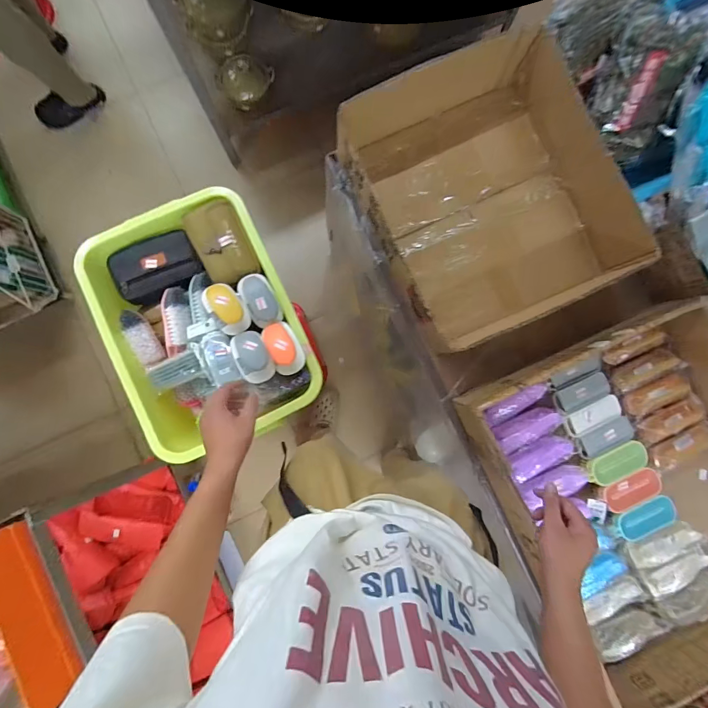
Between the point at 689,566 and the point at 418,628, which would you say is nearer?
the point at 418,628

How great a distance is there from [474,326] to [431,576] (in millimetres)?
555

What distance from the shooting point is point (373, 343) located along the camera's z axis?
1.392 meters

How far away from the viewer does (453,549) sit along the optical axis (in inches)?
16.73

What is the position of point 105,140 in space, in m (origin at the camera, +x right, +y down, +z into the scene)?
(-1.026, -0.883, 1.474)

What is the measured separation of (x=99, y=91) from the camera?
55.68 inches

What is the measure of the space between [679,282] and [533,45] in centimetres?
54.1

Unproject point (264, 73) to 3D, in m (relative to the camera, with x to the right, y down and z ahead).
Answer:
(-0.319, -0.997, 1.270)

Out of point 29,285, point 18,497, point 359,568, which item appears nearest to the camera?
point 359,568

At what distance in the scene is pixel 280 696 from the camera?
0.214 m

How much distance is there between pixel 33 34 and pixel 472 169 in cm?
154.0

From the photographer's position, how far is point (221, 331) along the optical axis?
28.15 inches

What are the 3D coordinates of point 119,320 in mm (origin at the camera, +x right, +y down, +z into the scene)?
(-503, -71, 764)

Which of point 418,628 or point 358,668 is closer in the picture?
point 358,668

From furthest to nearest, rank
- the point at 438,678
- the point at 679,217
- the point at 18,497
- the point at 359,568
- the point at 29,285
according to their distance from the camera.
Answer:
the point at 18,497 → the point at 29,285 → the point at 679,217 → the point at 359,568 → the point at 438,678

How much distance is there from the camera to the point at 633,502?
70.3cm

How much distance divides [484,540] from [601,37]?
98.0 cm

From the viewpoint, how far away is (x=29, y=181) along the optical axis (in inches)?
55.45

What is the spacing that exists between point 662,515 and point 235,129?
5.659 ft

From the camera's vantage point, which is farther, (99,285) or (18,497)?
(18,497)

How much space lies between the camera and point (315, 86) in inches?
54.64

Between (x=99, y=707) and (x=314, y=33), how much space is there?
5.750ft

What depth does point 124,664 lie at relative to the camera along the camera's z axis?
27.2 centimetres
